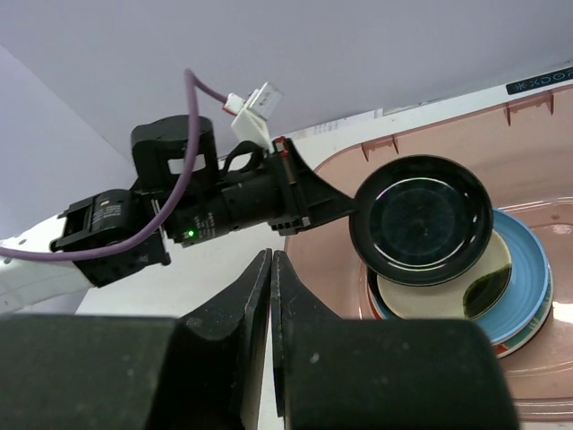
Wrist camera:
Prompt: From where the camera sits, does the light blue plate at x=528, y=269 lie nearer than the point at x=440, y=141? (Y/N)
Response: Y

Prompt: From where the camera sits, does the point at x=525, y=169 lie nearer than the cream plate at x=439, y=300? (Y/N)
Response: N

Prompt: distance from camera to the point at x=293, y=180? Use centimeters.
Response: 35.1 cm

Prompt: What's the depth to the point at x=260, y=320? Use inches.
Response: 3.1 in

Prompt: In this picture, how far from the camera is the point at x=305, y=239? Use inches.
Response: 18.4 in

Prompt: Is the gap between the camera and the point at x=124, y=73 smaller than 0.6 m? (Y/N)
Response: N

